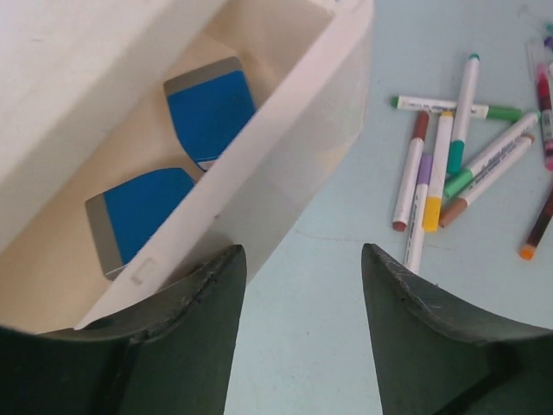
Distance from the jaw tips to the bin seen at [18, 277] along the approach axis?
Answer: 0.7 centimeters
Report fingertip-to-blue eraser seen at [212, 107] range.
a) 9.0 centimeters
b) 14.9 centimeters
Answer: a)
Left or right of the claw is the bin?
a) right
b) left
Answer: b)
